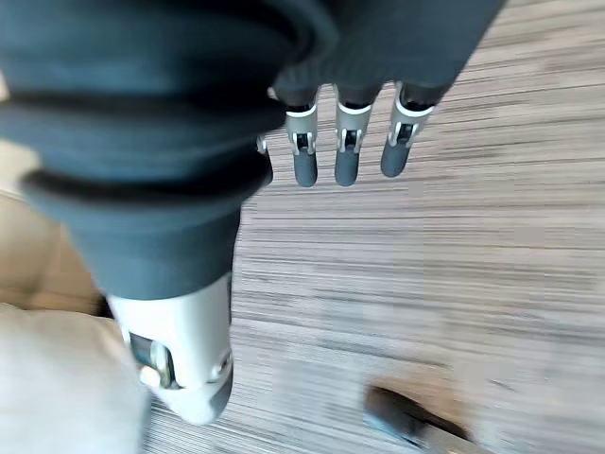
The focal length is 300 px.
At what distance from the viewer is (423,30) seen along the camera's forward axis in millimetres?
58

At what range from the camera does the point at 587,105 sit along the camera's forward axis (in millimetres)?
568

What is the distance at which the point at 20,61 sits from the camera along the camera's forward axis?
1.34 inches

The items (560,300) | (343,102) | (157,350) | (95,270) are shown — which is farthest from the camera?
(560,300)

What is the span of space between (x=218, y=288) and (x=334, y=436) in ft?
1.97

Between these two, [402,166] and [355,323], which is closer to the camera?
[402,166]

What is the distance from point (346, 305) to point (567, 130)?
54.0cm

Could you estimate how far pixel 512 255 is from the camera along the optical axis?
0.54m

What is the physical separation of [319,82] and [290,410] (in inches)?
25.17

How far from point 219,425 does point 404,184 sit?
64.6cm

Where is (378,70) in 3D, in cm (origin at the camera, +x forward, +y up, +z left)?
(6.9, 3.9, -2.0)

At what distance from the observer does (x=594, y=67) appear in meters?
0.58

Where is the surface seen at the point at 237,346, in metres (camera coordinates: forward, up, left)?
(0.669, -0.238, 0.118)

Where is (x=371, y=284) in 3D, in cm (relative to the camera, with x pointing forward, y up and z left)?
(60.8, -8.9, -16.5)

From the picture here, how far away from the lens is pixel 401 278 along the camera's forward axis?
1.939ft

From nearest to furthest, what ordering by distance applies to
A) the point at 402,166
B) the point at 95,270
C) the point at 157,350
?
1. the point at 95,270
2. the point at 157,350
3. the point at 402,166

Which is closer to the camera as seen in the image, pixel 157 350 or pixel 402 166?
pixel 157 350

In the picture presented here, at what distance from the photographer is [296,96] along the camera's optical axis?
0.315ft

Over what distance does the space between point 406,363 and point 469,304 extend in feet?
0.51

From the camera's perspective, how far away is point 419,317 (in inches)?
22.10

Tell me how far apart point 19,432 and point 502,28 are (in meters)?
1.25

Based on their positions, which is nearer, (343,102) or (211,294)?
(211,294)

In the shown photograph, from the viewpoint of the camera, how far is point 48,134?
3.9cm
